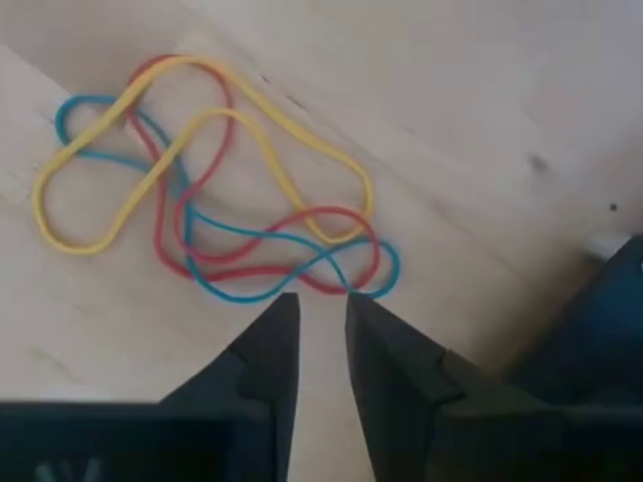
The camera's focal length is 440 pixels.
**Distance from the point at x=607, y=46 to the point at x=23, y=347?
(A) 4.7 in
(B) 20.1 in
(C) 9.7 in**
(C) 9.7 in

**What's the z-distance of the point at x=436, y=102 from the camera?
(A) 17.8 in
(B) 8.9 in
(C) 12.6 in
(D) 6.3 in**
(D) 6.3 in

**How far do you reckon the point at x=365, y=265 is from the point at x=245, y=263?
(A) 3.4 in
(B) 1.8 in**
(B) 1.8 in

